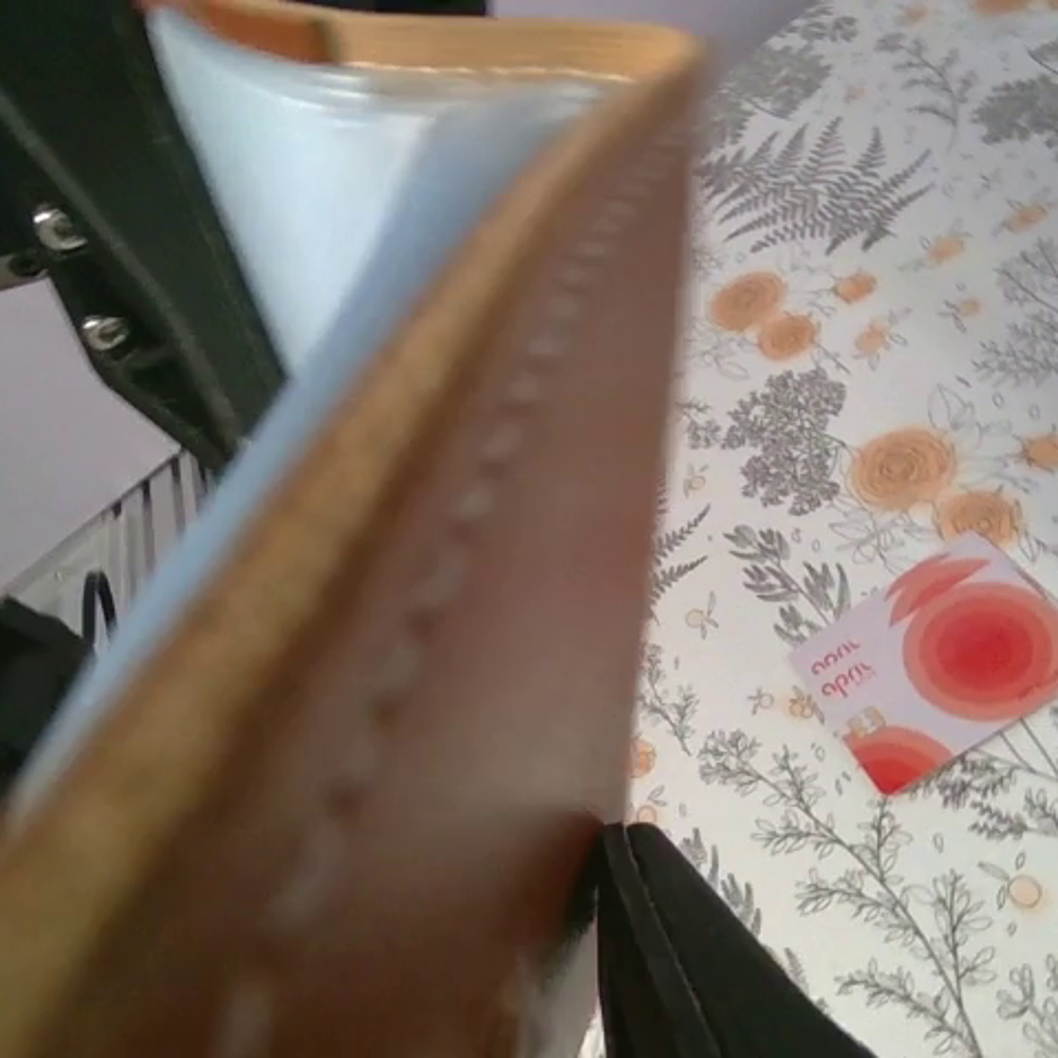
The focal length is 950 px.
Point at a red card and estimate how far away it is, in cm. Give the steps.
Location: (962, 649)
Edge pixels: (837, 727), (1046, 592)
Size in pixels = sqrt((1046 - 837)^2 + (727 - 592)^2) = 249 px
Real size ≈ 8.7 cm
Distance from the camera = focal length * real size / size in pixels = 950 * 8.7 / 249 = 33.2 cm
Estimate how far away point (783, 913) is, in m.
0.32
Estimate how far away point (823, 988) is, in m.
0.30
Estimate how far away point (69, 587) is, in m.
0.70
